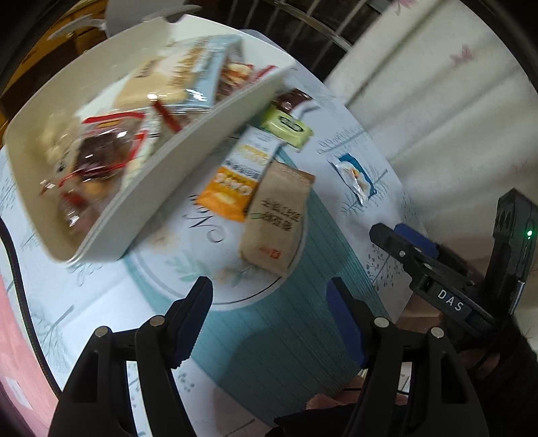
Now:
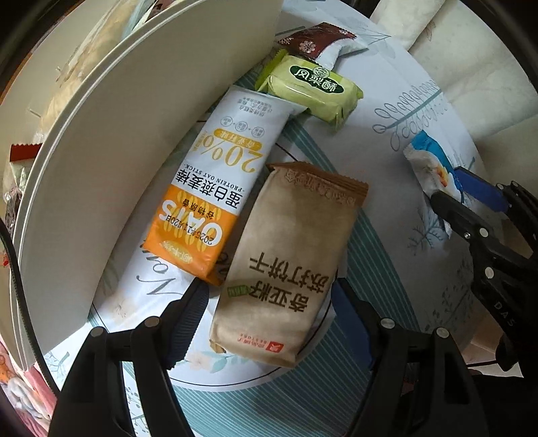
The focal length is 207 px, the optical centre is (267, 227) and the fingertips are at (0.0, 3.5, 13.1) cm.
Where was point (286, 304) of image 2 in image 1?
[281, 225]
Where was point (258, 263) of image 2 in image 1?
[266, 203]
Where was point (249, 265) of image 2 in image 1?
[261, 203]
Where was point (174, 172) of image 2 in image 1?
[221, 161]
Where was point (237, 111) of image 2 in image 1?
[255, 138]
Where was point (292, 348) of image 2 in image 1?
[285, 255]
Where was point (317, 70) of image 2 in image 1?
[291, 119]
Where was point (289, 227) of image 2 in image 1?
[278, 191]
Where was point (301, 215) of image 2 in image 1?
[283, 186]
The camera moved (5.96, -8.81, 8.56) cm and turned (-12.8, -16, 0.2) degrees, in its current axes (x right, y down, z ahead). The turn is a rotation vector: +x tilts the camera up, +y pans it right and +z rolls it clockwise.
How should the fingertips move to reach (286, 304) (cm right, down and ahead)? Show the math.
Match in image 1: (281, 225)
Lens distortion: small
Without the rotation = (281, 225) rotated by (12.8, 16, -0.2) degrees = (343, 176)
Parallax in y = 176 - 304 = -128 px
Pixels from centre = 176 - 227 = -51 px
Depth = (focal length * move down - pixels from centre * move ahead) / parallax = (207 * (-8.81) - (-51) * 8.56) / (-128) = (-1823.67 - (-436.56)) / (-128) = -1387.11 / (-128) = 10.8 cm
Right of the camera: about 1.1 cm
Down from the camera: about 4.2 cm
From the fingertips = (right, down, depth) - fingertips = (1.1, 4.2, 10.8) - (0.0, 3.5, 13.1) = (1.1, 0.7, -2.3) cm
Between the fingers? yes
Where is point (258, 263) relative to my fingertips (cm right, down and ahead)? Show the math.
Match in image 1: (266, 203)
Lens distortion: small
Without the rotation = (266, 203) rotated by (12.8, 16, -0.2) degrees = (327, 152)
Parallax in y = 152 - 263 = -111 px
Pixels from centre = 152 - 227 = -75 px
Depth = (focal length * move down - pixels from centre * move ahead) / parallax = (207 * (-8.81) - (-75) * 8.56) / (-111) = (-1823.67 - (-642)) / (-111) = -1181.67 / (-111) = 10.6 cm
Right of the camera = (x - centre x) * depth / focal length = (258 - 267) * 10.6 / 207 = -0.5 cm
Down from the camera = (y - centre y) * depth / focal length = (263 - 227) * 10.6 / 207 = 1.8 cm
From the fingertips = (right, down, depth) - fingertips = (-0.5, 1.8, 10.6) - (0.0, 3.5, 13.1) = (-0.5, -1.7, -2.5) cm
Between the fingers? no
